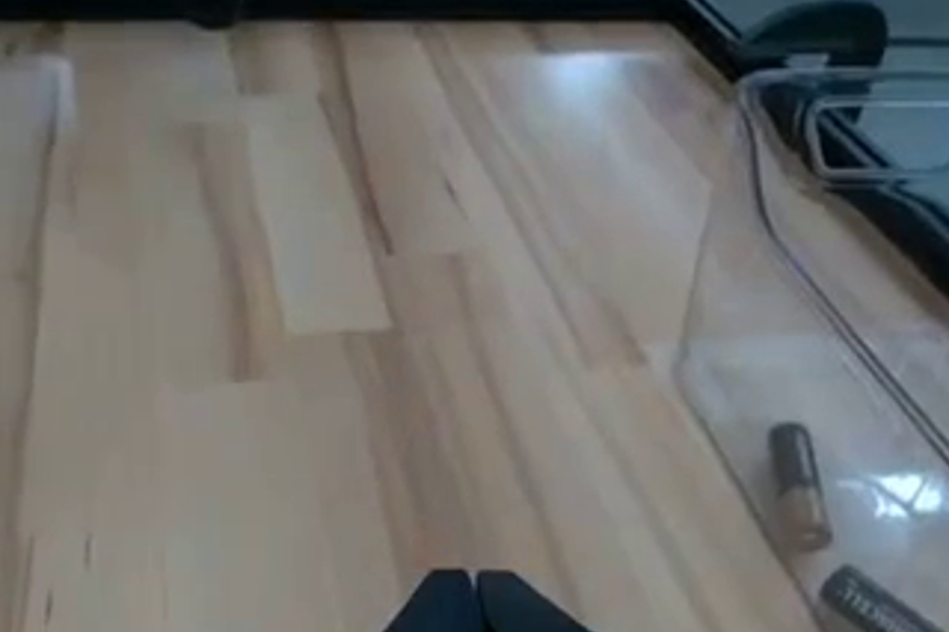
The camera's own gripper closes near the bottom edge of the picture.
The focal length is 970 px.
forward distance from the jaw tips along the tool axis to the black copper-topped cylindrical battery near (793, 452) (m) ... 0.20
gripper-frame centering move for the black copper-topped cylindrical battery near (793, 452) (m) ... 0.13 right, then 0.06 down
